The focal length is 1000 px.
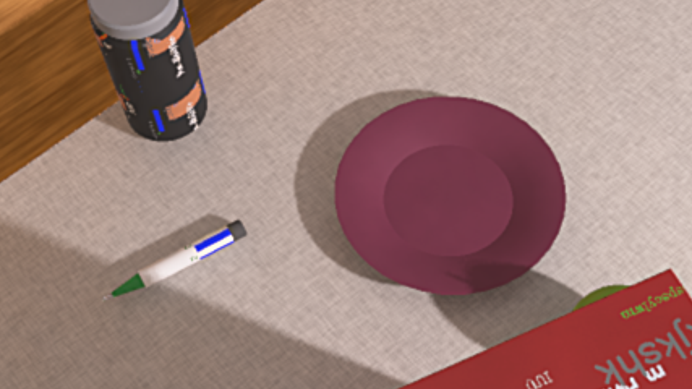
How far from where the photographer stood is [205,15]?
1.26 m

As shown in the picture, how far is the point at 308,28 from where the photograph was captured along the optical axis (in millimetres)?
906

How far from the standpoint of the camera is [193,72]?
80.1 centimetres

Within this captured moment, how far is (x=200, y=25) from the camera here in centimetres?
126.8

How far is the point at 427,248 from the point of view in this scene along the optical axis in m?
0.79

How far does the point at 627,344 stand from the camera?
1.451 ft

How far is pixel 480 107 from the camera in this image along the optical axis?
839 mm

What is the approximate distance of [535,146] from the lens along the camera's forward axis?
819 mm

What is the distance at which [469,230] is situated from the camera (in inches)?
31.29
